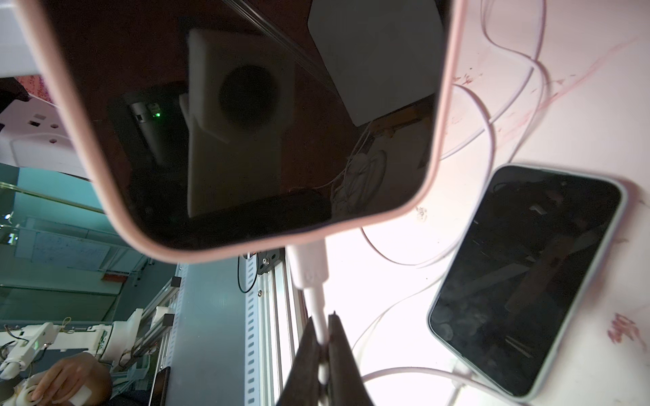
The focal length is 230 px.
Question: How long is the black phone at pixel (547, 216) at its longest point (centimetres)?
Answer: 14.7 centimetres

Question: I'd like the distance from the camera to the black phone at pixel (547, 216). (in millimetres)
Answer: 162 millimetres

